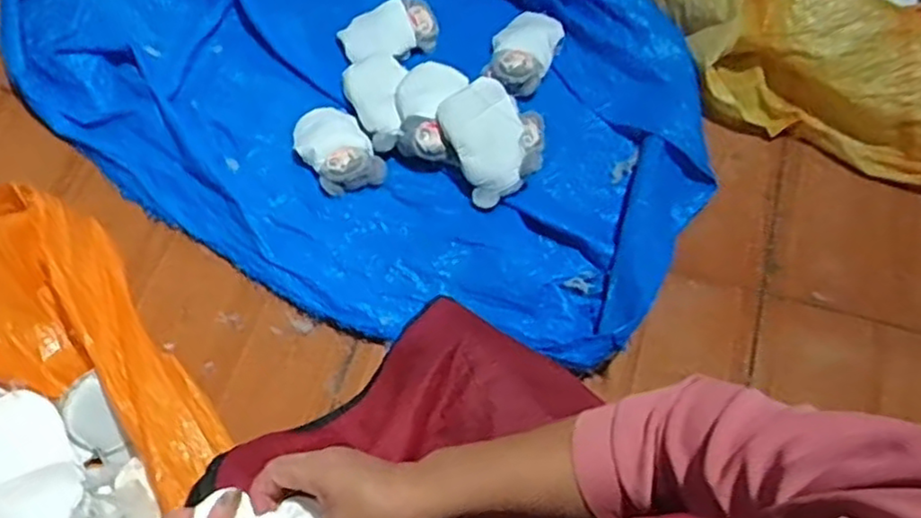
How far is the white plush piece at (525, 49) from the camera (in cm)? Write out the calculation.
Edges: (546, 14), (509, 92)
True span ≈ 16.6 cm
Span in pixels = √((546 - 509)² + (92 - 14)²) = 86 px
Focal length ≈ 680 px
Depth = focal length × true span / span in pixels = 680 × 16.6 / 86 = 131.3 cm
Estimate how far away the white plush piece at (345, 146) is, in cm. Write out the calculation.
Edges: (309, 111), (362, 188)
True span ≈ 16.9 cm
Span in pixels = √((362 - 309)² + (188 - 111)²) = 93 px
Depth = focal length × true span / span in pixels = 680 × 16.9 / 93 = 123.6 cm
